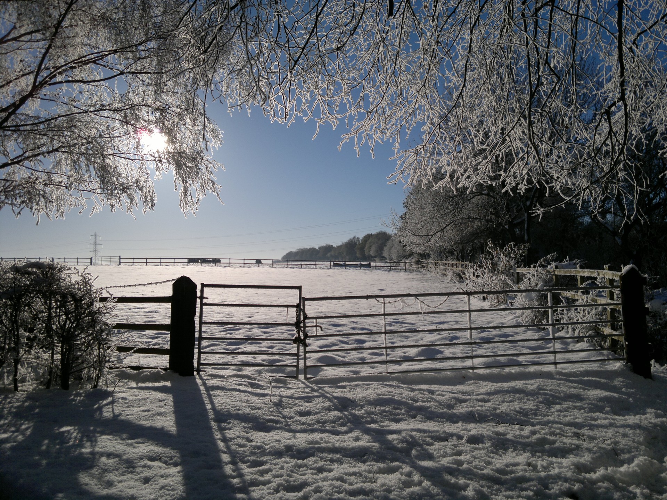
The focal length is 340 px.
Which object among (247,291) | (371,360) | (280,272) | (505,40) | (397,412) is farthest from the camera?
(280,272)

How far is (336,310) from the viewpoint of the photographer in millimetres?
11312

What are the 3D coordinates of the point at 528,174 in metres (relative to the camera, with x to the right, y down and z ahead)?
(2.42, -0.93, 4.23)

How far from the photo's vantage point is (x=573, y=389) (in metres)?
4.16

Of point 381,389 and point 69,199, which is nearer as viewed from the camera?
point 381,389

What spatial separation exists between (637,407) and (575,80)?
141 inches

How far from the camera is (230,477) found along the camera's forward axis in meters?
2.44

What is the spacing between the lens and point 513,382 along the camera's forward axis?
4.47 m

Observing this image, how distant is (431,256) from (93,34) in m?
36.1

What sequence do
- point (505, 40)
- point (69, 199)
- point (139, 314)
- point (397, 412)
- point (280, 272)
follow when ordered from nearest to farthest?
point (505, 40) < point (397, 412) < point (69, 199) < point (139, 314) < point (280, 272)

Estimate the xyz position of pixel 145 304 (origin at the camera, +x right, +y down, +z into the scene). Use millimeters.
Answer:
(-6805, 1967, 12328)

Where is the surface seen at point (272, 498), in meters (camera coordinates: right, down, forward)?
(-0.40, 1.63, 2.23)

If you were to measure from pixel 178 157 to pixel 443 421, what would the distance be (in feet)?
23.8

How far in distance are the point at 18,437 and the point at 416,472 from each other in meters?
3.19

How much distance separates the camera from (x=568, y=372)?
186 inches

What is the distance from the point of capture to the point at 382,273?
33.5m

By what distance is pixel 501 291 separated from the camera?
191 inches

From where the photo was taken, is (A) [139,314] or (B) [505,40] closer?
(B) [505,40]

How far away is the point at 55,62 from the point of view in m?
6.29

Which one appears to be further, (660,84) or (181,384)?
(181,384)

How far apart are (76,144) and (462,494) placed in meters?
8.43

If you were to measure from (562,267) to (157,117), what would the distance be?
994 cm

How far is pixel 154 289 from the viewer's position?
1719cm
